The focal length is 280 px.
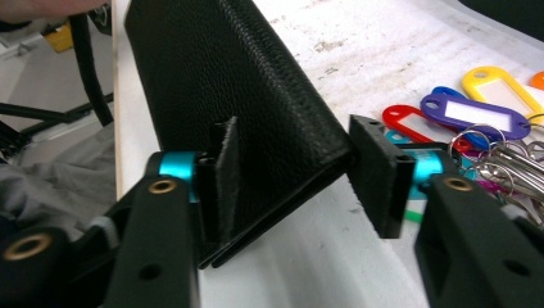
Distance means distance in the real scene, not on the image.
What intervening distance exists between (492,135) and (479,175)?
0.02 metres

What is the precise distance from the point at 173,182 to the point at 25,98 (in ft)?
7.10

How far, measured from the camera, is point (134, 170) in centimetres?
18.9

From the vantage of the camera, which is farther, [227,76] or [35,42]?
[35,42]

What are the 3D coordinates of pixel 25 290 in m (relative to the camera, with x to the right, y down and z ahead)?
(-0.041, 0.023, 0.046)

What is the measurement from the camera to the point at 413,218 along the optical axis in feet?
0.41

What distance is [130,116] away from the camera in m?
0.23

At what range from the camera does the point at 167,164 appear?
8.2 centimetres

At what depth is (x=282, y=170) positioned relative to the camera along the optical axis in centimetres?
9.8

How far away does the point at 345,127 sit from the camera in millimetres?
165

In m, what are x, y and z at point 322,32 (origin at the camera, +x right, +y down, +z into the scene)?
(0.042, -0.100, 0.228)

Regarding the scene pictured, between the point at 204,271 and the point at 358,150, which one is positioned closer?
the point at 358,150

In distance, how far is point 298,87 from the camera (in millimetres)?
106

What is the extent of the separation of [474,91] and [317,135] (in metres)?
0.11

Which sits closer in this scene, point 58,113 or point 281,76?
point 281,76

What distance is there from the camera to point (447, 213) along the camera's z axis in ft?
0.21

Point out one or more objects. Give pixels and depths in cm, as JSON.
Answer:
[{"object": "keys", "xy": [474, 116], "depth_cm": 13.4}, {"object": "pouch", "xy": [257, 102], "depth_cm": 11.1}]

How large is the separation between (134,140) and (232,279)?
0.13m
